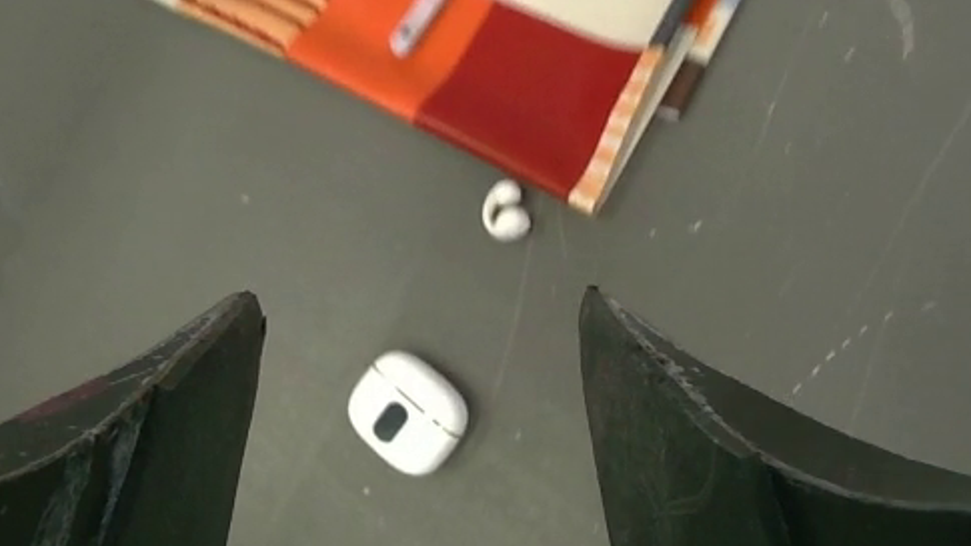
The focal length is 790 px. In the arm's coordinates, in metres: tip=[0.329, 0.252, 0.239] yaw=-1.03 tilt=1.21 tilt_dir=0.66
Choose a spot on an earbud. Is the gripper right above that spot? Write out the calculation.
Earbud: pixel (505, 217)
Spot straight below the gripper: (577, 397)
Gap right in the image: about -0.028 m
Gap up in the image: about 0.084 m
Image right, in the arm's axes = (cos(yaw), sin(yaw)) = (cos(-1.03), sin(-1.03)) = (0.515, -0.857)
Image up, in the arm's axes = (-sin(yaw), cos(yaw)) = (0.857, 0.515)
Move = gap right * image right + gap up * image up = -0.028 * (0.515, -0.857) + 0.084 * (0.857, 0.515) = (0.058, 0.067) m
New position = tip + move = (0.329, 0.252) + (0.058, 0.067) = (0.387, 0.319) m
Length of the move = sqrt(0.058^2 + 0.067^2) = 0.089 m
Lined up (within 0.02 m)? 0.089 >= 0.02, so no
